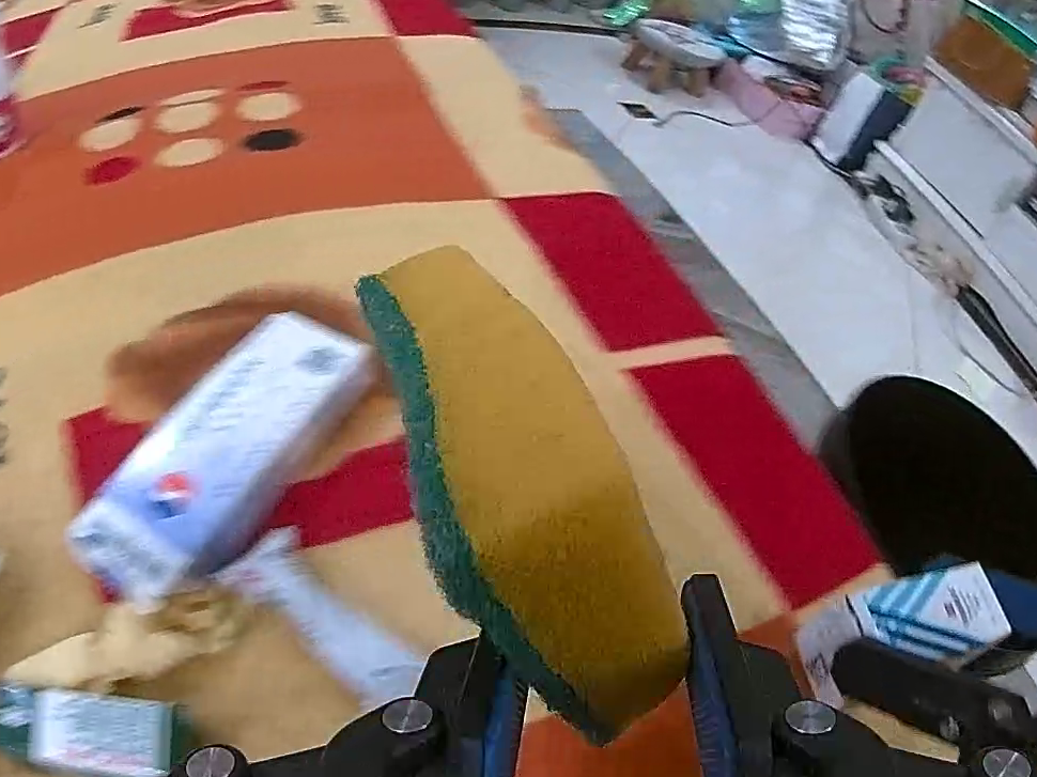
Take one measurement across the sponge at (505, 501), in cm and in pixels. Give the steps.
Actual size: about 2.8 cm
Edges: (422, 535), (624, 453)
Apparent size = sqrt((624 - 422)^2 + (535 - 453)^2) = 218 px
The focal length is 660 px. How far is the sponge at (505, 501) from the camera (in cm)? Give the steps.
Distance = focal length * actual size / apparent size = 660 * 2.8 / 218 = 8.5 cm
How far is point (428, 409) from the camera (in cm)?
8.1
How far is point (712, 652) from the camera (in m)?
0.096
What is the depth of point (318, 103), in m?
0.370
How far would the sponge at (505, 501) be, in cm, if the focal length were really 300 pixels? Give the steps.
Distance = focal length * actual size / apparent size = 300 * 2.8 / 218 = 3.9 cm
